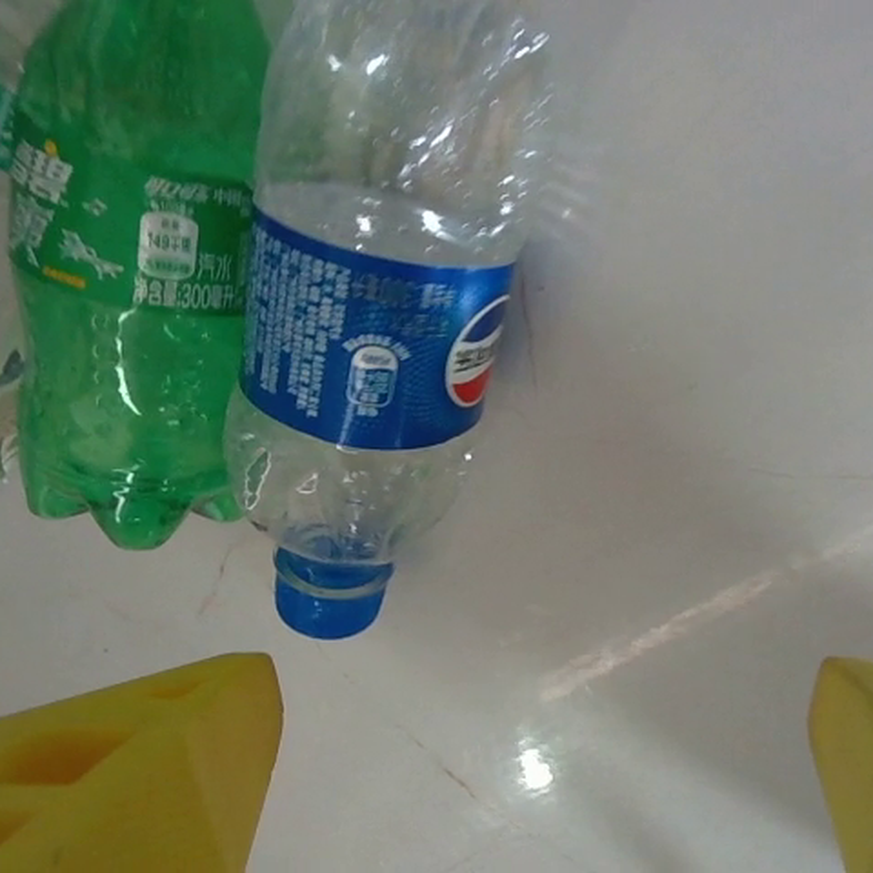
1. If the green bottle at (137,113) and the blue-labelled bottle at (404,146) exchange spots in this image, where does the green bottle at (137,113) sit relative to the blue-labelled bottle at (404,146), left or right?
right
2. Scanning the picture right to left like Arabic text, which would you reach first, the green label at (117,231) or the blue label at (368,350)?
the blue label
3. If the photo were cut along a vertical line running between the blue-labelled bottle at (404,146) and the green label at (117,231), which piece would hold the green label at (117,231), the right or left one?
left
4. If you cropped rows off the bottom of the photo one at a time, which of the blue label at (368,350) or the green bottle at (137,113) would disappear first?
the blue label
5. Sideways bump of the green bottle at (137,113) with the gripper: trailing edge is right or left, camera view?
right
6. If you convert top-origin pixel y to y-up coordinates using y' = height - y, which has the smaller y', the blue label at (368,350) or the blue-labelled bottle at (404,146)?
the blue label
